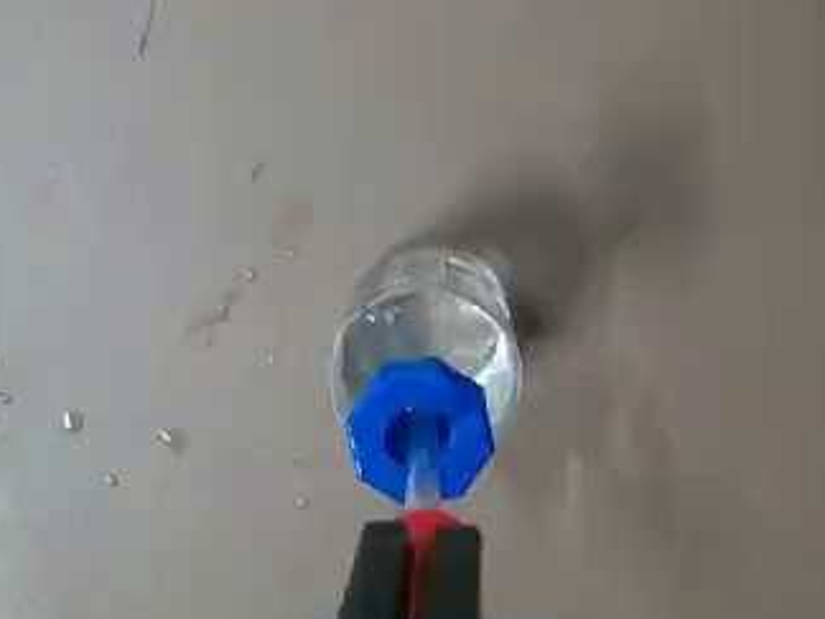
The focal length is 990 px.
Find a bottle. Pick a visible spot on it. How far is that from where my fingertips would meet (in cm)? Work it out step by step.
Where the fingertips would meet: at (425, 574), depth ~ 15.6 cm
Bottle: at (429, 352), depth ~ 26.0 cm
Forward = object depth - fingertip depth = 26.0 - 15.6 = 10.4 cm
Right of the fingertips ~ -0.5 cm
Down from the fingertips ~ -2.2 cm
Distance = sqrt(forward**2 + right**2 + down**2) = sqrt(10.4**2 + (-0.5)**2 + (-2.2)**2) = 10.6 cm
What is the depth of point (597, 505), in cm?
35.8
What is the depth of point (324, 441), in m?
0.35
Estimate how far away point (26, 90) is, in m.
0.32
